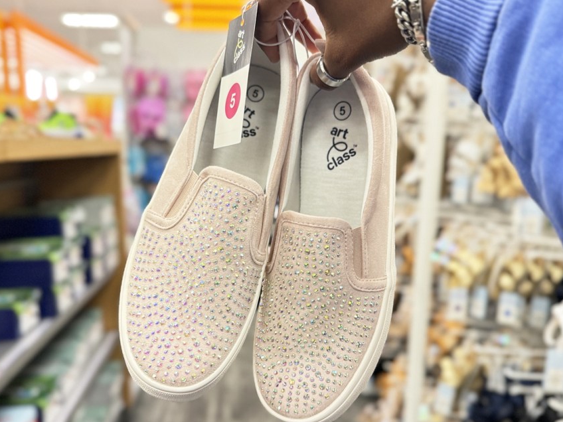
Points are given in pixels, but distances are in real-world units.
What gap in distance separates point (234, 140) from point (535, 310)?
1.54 m

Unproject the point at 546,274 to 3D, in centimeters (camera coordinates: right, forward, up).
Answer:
(88, 161, -21)

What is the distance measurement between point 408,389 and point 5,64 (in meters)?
2.13

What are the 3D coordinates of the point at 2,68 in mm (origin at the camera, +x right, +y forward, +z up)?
(-1208, 2060, 618)

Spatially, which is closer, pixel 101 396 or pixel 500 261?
pixel 500 261

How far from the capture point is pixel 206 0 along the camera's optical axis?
4512mm

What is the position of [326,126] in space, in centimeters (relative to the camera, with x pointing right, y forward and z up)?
(5, 53, 9)

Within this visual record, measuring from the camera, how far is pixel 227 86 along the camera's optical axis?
1.52 feet

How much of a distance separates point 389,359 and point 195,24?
3.92 metres

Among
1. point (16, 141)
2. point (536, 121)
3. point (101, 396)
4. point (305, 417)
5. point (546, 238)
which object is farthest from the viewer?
point (101, 396)

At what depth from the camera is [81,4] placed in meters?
6.26

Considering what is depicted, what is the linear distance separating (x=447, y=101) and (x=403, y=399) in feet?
4.14

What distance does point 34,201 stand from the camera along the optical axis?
201 centimetres

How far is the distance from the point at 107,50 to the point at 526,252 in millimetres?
8973

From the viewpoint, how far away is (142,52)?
4.36 meters

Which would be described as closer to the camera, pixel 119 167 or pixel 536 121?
pixel 536 121

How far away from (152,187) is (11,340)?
2.28 m

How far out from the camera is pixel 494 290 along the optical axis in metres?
1.67

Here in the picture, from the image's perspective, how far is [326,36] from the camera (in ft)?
1.35

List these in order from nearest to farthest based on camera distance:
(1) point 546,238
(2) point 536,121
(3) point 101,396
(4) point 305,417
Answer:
(2) point 536,121
(4) point 305,417
(1) point 546,238
(3) point 101,396

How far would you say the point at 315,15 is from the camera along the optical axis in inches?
78.3

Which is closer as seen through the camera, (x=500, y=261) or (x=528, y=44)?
(x=528, y=44)

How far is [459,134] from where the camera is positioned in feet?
5.88
